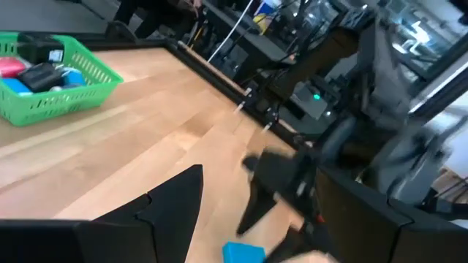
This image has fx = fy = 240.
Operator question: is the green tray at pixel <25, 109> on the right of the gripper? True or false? False
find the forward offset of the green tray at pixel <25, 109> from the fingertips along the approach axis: Approximately 15.2 centimeters
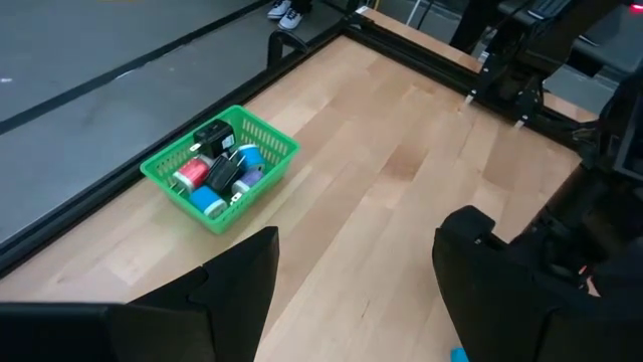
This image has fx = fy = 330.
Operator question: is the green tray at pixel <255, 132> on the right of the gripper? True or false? False
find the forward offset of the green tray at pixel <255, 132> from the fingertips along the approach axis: Approximately 34.0 centimeters
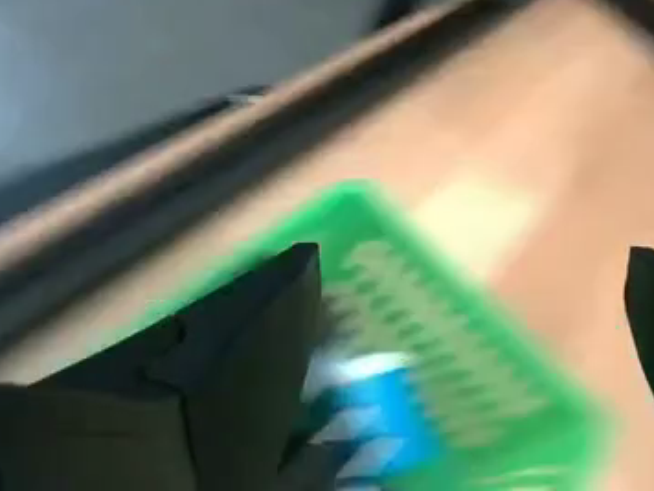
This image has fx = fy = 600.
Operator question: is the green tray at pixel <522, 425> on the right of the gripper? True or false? True
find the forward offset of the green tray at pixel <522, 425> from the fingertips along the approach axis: Approximately 5.4 centimeters
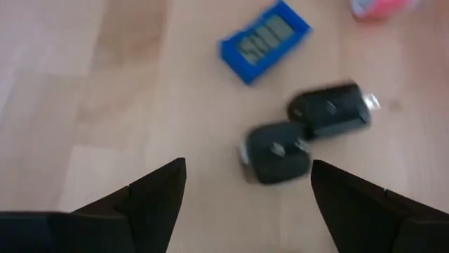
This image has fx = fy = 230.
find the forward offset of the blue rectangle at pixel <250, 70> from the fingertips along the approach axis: Approximately 6.4 centimeters
